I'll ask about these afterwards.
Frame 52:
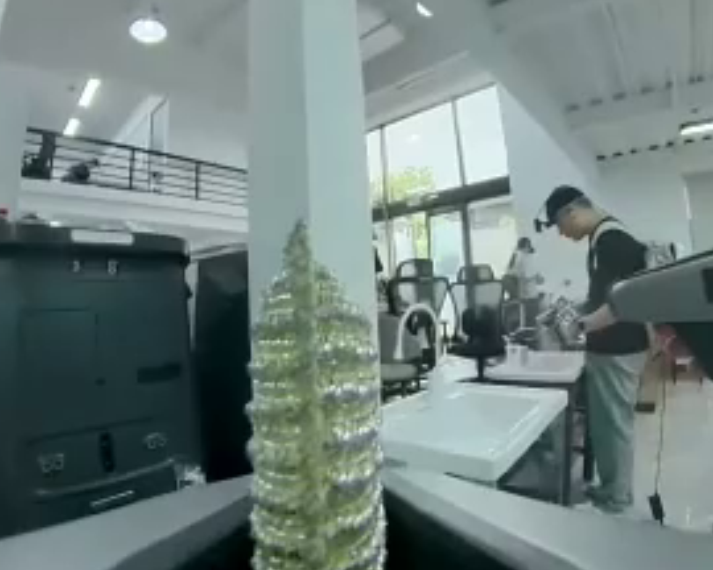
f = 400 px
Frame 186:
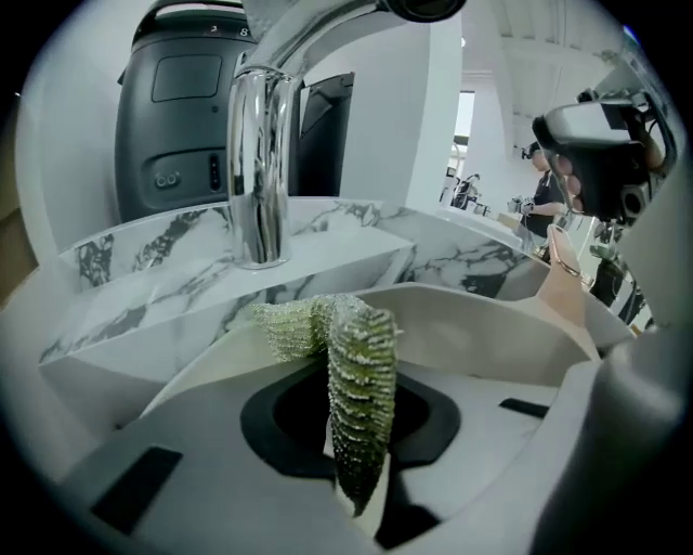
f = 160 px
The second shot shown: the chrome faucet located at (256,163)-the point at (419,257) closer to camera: chrome faucet located at (256,163)
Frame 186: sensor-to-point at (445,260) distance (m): 0.203
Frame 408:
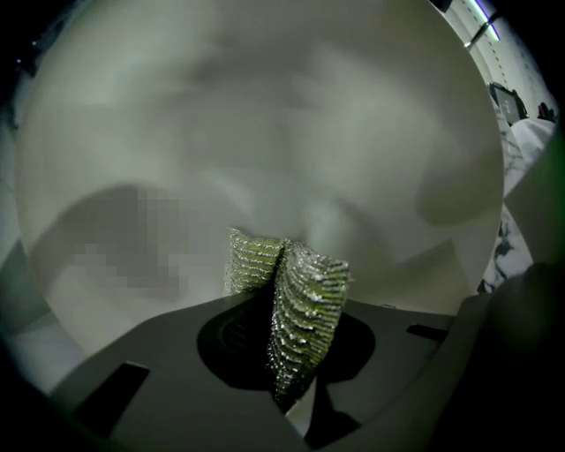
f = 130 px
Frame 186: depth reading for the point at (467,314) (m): 0.100
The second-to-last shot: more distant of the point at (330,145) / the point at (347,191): point at (330,145)
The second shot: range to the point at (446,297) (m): 0.104
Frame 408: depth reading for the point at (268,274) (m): 0.096
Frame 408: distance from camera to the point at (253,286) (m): 0.097
